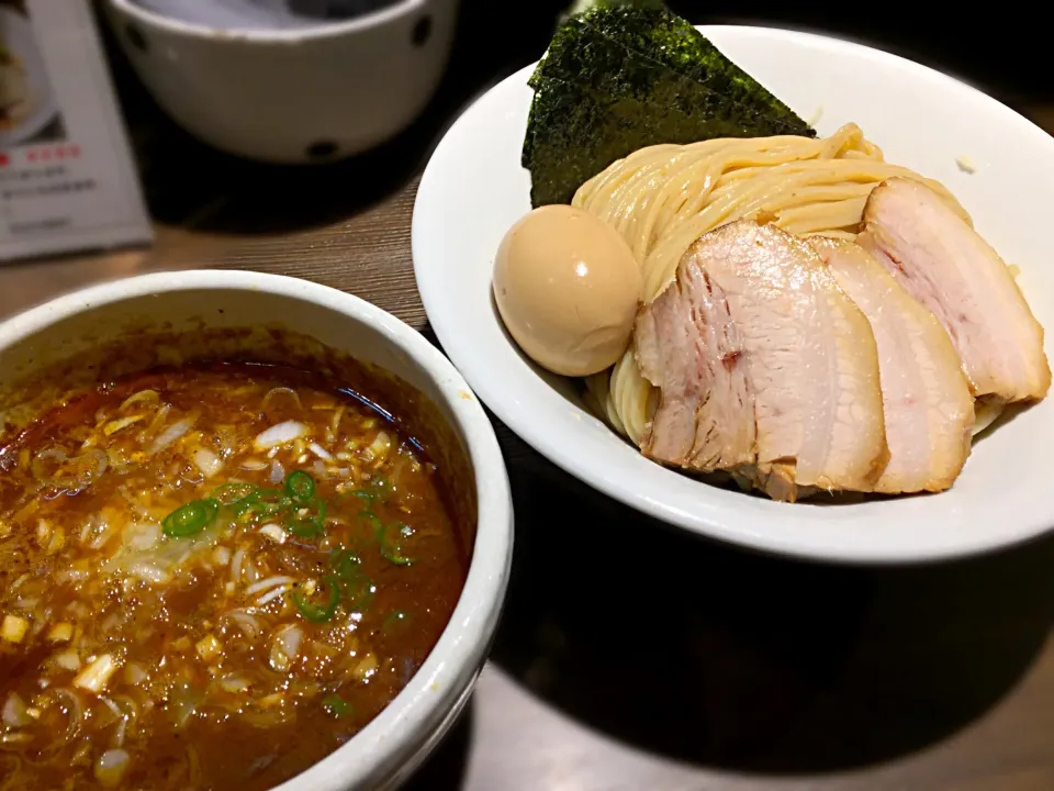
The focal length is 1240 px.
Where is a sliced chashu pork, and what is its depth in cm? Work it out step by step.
Pixel: (762, 367)
Opposite edges: (690, 248), (837, 488)
Size in pixels = √((837 − 690)² + (488 − 248)²) = 281 px
Actual size ≈ 7.9 cm
Depth = focal length × actual size / size in pixels = 1240 × 7.9 / 281 = 34.9 cm
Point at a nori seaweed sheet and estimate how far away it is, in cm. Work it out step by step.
Pixel: (641, 79)
Opposite edges: (549, 46), (793, 132)
Size in pixels = √((793 − 549)² + (132 − 46)²) = 259 px
Actual size ≈ 8.5 cm
Depth = focal length × actual size / size in pixels = 1240 × 8.5 / 259 = 40.7 cm
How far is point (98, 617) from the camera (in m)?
0.299
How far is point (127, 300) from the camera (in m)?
0.317
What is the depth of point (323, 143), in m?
0.463
